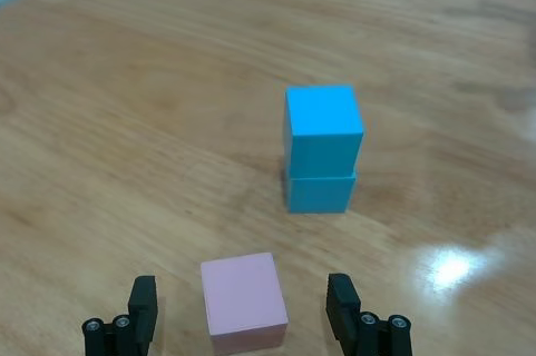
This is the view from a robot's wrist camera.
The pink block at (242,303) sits 16.7 cm from the camera.
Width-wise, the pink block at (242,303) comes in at 2.9 cm.
